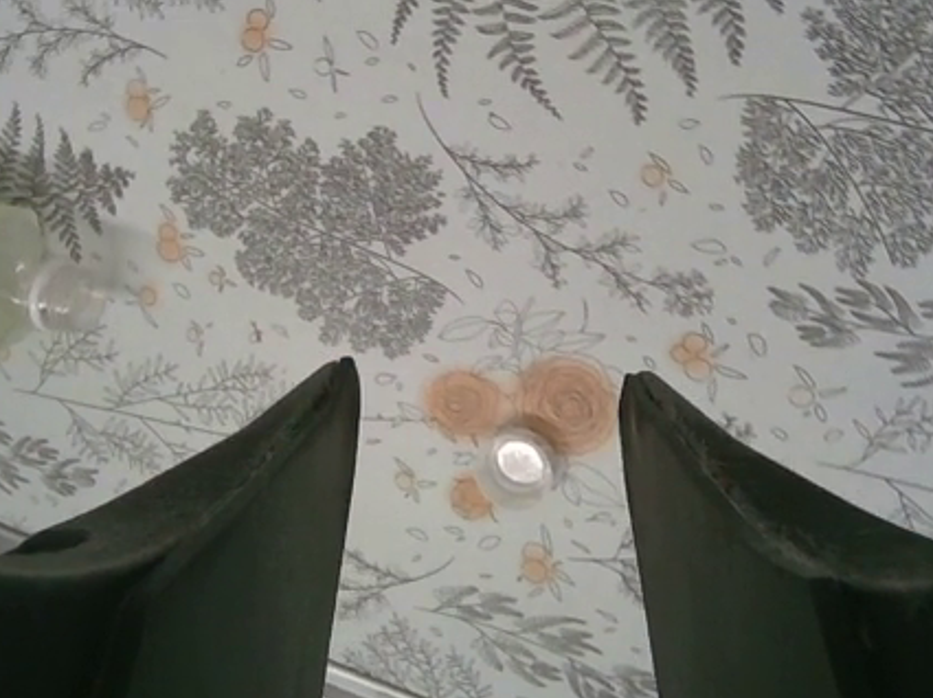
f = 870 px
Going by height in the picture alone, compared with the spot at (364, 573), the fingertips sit higher.
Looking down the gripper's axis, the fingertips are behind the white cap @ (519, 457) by 3.1 inches.
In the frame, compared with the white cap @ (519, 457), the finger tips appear higher.
